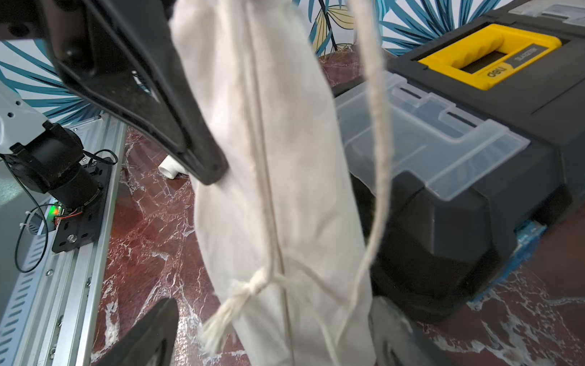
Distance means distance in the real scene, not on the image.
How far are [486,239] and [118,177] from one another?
1.870 ft

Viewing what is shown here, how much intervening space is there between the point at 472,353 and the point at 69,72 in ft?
1.23

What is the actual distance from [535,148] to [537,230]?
55 mm

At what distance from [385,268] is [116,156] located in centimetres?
57.3

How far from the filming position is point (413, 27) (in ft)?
1.96

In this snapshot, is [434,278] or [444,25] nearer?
[434,278]

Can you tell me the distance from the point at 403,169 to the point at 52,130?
464 mm

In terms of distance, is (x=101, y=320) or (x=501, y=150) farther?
(x=101, y=320)

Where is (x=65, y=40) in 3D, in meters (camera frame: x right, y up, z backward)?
(-0.080, 0.047, -0.077)

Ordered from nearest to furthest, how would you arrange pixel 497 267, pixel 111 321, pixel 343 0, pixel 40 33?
pixel 40 33 < pixel 497 267 < pixel 111 321 < pixel 343 0

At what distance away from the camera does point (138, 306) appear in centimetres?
31.5

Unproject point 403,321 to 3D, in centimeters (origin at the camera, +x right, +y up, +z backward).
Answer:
(3.5, -4.1, -8.3)

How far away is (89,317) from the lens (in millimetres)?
312

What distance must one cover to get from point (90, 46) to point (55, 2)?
1.5cm

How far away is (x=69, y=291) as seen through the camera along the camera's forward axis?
334 millimetres

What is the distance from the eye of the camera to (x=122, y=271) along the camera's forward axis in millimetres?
348

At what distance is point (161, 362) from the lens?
83 mm

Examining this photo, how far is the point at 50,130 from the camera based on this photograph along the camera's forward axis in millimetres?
328

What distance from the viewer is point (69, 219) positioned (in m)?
0.40

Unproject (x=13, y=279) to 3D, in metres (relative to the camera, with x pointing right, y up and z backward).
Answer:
(-0.436, -0.141, -0.349)

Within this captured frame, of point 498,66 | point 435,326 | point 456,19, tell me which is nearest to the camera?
point 498,66

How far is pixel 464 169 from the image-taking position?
0.566ft

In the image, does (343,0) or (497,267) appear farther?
(343,0)
